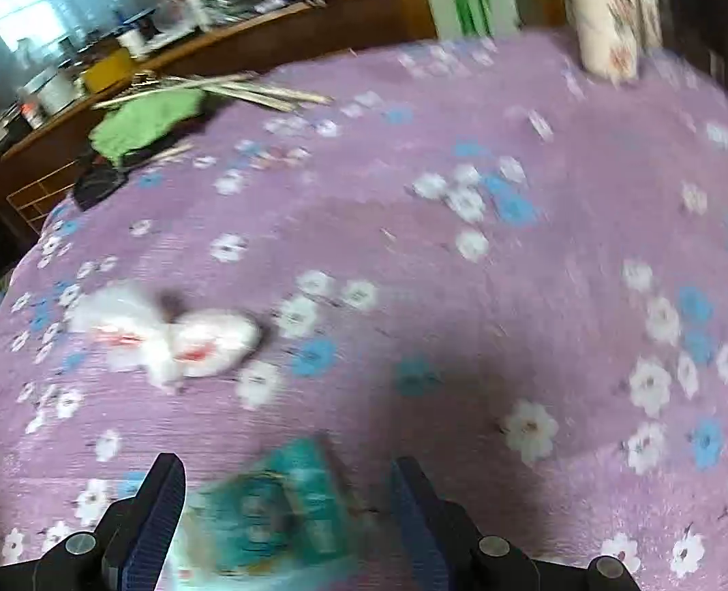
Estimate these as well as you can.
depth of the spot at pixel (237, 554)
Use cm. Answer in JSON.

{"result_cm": 12.4}

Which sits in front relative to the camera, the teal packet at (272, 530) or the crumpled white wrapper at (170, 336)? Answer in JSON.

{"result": "teal packet"}

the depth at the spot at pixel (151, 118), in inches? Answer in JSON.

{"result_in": 16.5}

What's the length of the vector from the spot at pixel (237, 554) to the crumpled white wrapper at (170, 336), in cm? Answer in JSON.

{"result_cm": 11.1}

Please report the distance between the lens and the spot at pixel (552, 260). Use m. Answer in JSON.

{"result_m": 0.215}

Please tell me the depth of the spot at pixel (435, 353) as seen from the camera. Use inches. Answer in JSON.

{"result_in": 7.6}

